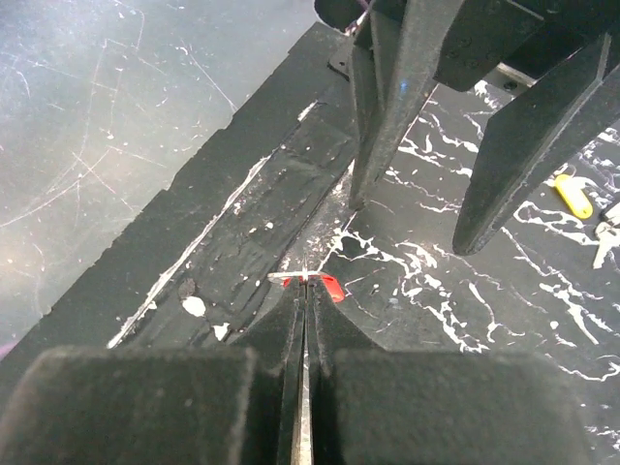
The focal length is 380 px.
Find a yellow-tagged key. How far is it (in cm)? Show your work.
Position in the image: (573, 196)
Opposite edges: (560, 175), (588, 217)
Span in the image = sqrt((588 - 560)^2 + (217 - 175)^2) = 50 px
Real span ≈ 4.9 cm
Depth = focal length * real span / span in the image = 380 * 4.9 / 50 = 37.2 cm
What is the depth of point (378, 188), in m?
0.357
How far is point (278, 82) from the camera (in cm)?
39.2
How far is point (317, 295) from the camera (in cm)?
12.1
